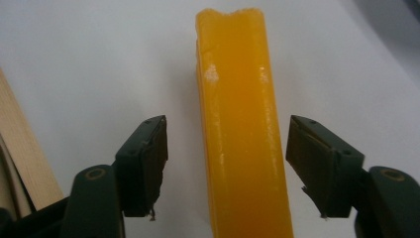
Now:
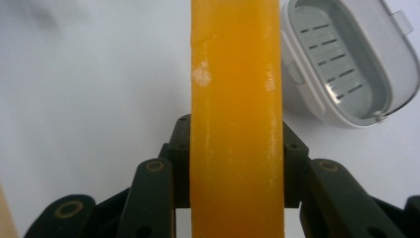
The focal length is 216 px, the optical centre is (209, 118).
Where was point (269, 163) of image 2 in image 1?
moved
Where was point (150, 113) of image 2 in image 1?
hidden
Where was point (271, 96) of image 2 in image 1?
moved
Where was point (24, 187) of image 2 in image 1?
hidden
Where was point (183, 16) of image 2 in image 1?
out of view
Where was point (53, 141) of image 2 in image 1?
[108, 111]
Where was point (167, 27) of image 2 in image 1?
out of view
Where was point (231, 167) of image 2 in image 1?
moved
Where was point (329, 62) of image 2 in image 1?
out of view
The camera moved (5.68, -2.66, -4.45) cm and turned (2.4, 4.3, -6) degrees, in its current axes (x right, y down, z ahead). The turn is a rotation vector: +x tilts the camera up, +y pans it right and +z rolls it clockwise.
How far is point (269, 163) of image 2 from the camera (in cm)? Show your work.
Same point in image 1: it moved, so can't triangulate
Depth ≈ 6.9 cm
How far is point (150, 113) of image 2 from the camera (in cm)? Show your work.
Same point in image 1: hidden, so can't triangulate
Depth ≈ 20.1 cm
